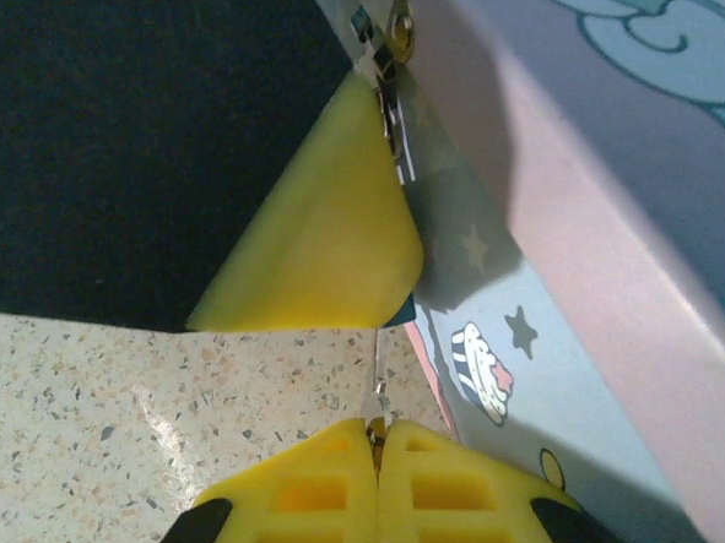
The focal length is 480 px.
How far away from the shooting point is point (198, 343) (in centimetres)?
16.7

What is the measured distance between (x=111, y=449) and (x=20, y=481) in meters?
0.032

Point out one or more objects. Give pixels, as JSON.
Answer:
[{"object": "key", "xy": [379, 380]}]

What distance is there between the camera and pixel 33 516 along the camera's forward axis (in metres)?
0.154

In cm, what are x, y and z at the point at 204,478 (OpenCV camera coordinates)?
(-4.9, 6.5, 15.0)

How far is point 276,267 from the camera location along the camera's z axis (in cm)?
5.6

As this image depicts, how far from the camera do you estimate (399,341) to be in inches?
6.16

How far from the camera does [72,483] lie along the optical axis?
0.156 meters

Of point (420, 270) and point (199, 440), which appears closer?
point (420, 270)

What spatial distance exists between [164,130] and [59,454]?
158mm

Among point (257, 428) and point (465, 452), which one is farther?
point (257, 428)

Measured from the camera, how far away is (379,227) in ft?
0.219

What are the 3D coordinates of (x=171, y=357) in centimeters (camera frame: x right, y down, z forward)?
(-6.6, 3.0, 16.7)

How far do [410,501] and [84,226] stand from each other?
2.00 inches

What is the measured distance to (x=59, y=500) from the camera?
15.5 cm

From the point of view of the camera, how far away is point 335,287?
66 mm

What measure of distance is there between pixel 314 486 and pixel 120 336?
5.05 inches

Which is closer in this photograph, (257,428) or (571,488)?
(571,488)
